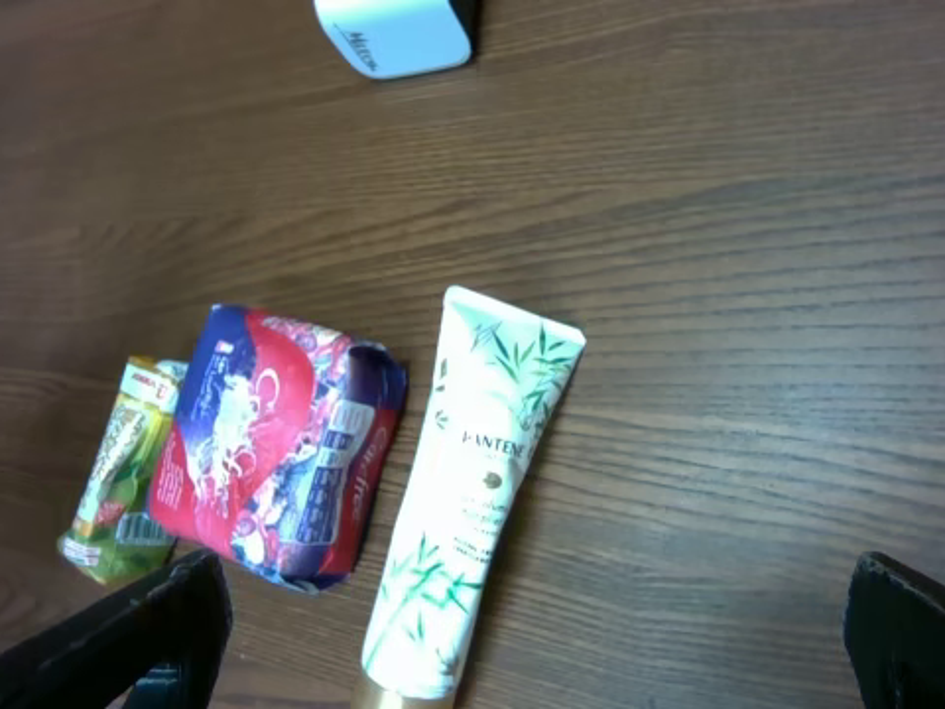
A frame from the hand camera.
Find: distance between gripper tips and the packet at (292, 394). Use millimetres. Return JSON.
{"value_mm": 248}
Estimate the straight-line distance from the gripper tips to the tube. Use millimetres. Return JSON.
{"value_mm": 212}
